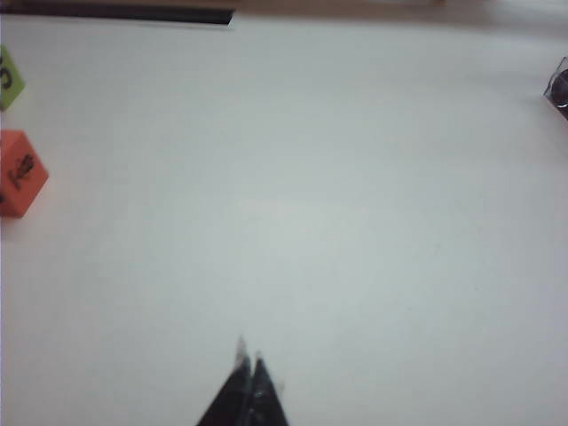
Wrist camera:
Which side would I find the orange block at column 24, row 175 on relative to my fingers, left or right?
Left.
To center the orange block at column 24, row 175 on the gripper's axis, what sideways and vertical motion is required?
0.216 m to the left, 0.068 m down.
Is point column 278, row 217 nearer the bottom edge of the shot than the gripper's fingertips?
No.
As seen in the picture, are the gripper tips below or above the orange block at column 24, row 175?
Below.
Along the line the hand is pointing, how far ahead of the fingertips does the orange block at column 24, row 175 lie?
0.236 m.
